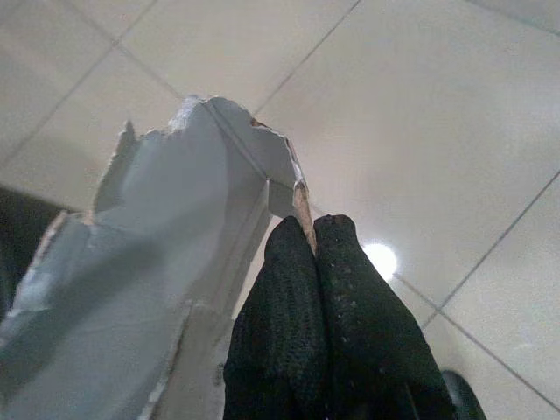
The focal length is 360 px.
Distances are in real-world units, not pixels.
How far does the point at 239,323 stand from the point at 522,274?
626mm

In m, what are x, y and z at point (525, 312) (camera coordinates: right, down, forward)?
(0.369, 0.156, 0.537)

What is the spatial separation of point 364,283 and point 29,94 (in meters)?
1.222

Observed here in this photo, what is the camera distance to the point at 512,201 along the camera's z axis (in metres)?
0.585

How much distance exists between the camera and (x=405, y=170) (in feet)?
2.097

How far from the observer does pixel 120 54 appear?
3.028ft

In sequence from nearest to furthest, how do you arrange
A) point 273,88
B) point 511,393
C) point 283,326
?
point 283,326
point 511,393
point 273,88

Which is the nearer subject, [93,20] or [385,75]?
[385,75]

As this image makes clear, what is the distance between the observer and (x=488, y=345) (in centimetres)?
53.9

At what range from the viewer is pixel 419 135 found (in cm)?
65.0

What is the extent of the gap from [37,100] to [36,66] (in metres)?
0.127

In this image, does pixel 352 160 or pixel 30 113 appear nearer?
pixel 352 160

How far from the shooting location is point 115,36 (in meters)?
0.954

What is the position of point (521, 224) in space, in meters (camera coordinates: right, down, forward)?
(0.386, 0.023, 0.573)

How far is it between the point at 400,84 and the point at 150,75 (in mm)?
590

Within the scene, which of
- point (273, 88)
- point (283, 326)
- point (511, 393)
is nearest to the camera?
point (283, 326)

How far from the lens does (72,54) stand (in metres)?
0.984

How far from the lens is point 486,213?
589 millimetres

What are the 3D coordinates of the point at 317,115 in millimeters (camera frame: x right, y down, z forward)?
(68, -192, 715)

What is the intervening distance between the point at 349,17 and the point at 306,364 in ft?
2.759

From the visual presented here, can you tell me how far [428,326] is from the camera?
566mm

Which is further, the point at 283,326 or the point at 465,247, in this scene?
the point at 465,247

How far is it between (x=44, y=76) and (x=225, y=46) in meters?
0.562
